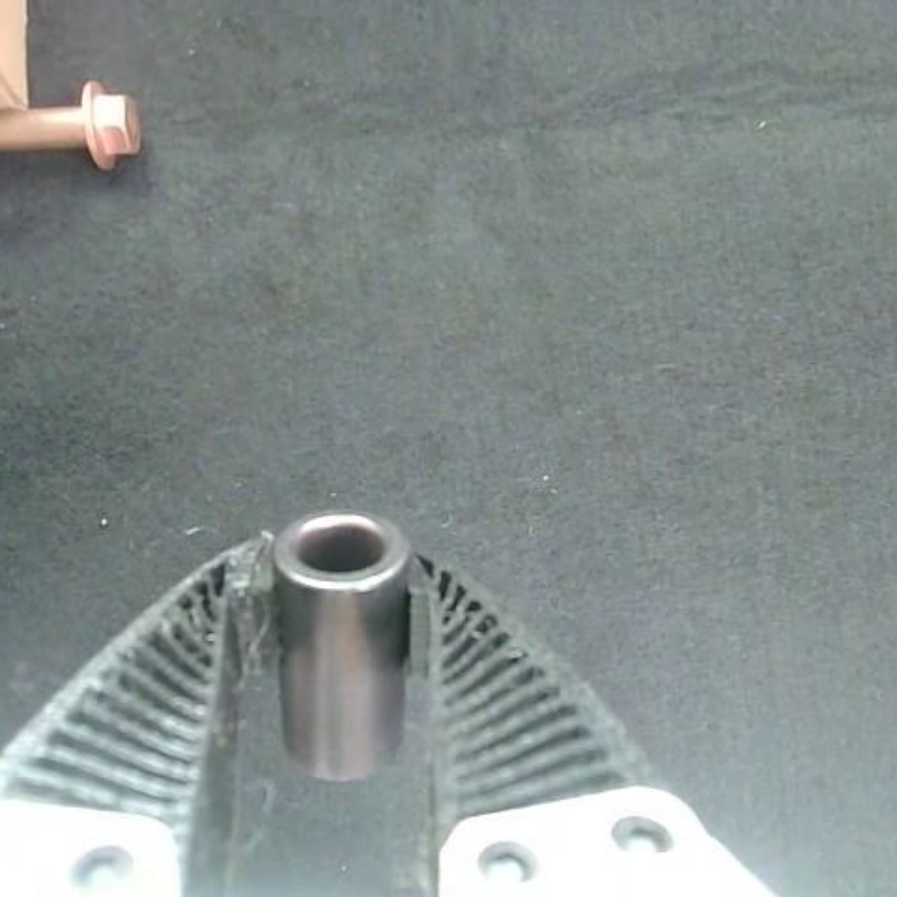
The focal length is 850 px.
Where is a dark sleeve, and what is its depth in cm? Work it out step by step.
Pixel: (342, 654)
Edge pixels: (342, 514), (342, 780)
Span in pixels = 780 − 514 = 266 px
Actual span ≈ 4.1 cm
Distance = focal length × actual span / span in pixels = 850 × 4.1 / 266 = 13.1 cm
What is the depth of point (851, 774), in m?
0.23
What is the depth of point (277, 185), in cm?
23.4
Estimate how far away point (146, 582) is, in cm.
21.9
